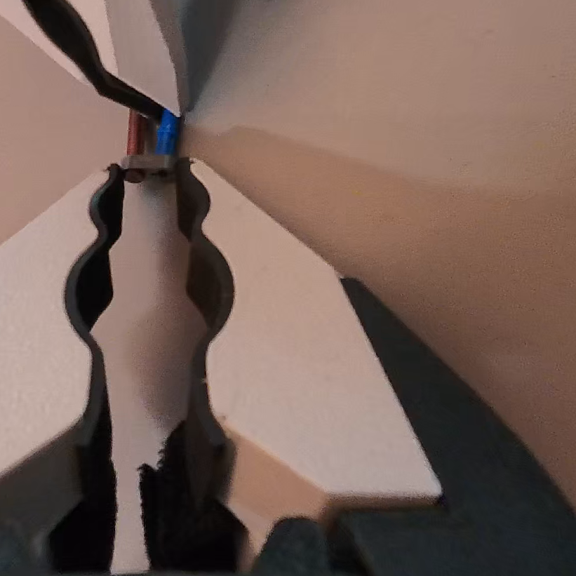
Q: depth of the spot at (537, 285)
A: 14 centimetres
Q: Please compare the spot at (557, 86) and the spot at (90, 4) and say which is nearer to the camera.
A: the spot at (90, 4)
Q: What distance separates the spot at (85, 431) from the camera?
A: 7 centimetres
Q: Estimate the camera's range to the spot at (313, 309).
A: 9 centimetres
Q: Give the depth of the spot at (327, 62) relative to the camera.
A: 14 centimetres
